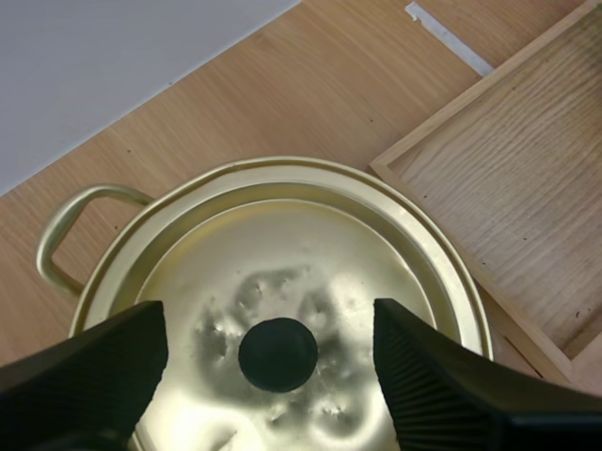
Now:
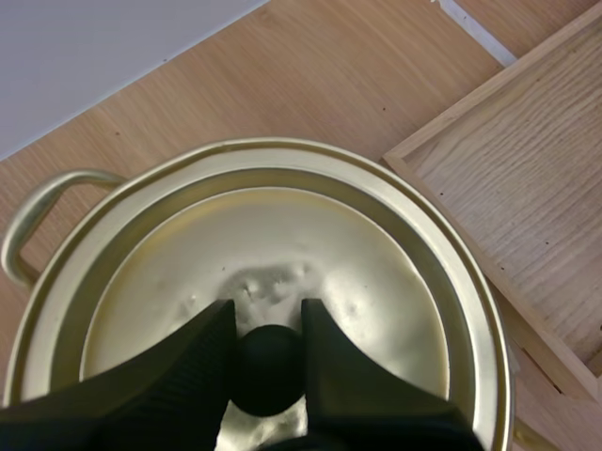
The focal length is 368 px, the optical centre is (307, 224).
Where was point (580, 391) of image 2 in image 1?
[556, 373]
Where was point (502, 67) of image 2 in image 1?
[480, 77]
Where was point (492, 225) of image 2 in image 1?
[473, 224]
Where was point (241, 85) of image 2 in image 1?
[239, 103]
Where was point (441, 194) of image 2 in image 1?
[425, 196]
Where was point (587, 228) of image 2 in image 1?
[562, 224]
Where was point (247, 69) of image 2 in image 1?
[245, 88]
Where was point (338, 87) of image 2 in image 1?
[328, 102]
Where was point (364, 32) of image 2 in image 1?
[352, 50]
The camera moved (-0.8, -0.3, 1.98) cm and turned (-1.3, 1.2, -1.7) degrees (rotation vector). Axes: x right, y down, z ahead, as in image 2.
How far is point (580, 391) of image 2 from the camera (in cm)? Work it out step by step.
In image 1: (556, 373)
Lens distortion: small
Without the rotation = (556, 373) rotated by (1.3, -1.2, 1.7) degrees = (538, 368)
Disparity in x = 538 - 580 = -42 px
Pixels from centre = 538 - 307 = 231 px
Depth = (focal length * move right - pixels from centre * move ahead) / disparity = (368 * (-0.8) - 231 * 1.98) / (-42) = (-294.4 - 457.38) / (-42) = -751.78 / (-42) = 17.9 cm
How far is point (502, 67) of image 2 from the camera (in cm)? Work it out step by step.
In image 1: (480, 77)
Lens distortion: small
Without the rotation = (480, 77) rotated by (1.3, -1.2, 1.7) degrees = (477, 74)
Disparity in x = 477 - 502 = -25 px
Pixels from centre = 477 - 307 = 170 px
Depth = (focal length * move right - pixels from centre * move ahead) / disparity = (368 * (-0.8) - 170 * 1.98) / (-25) = (-294.4 - 336.6) / (-25) = -631 / (-25) = 25.2 cm
